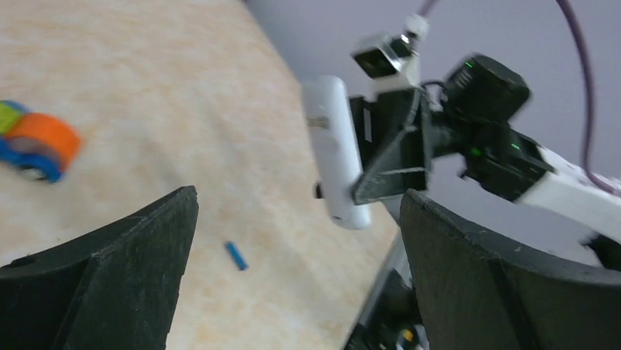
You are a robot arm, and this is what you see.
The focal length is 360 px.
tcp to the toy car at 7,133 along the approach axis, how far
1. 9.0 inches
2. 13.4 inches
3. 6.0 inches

3. 6.0 inches

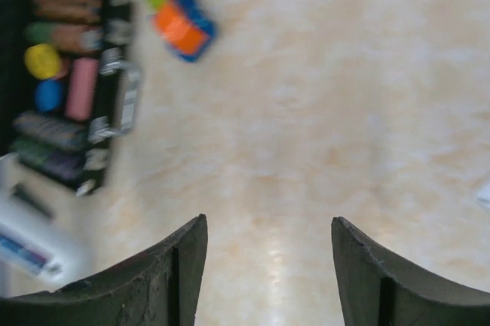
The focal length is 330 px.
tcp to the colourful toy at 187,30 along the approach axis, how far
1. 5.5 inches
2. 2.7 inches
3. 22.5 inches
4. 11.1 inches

4. 11.1 inches

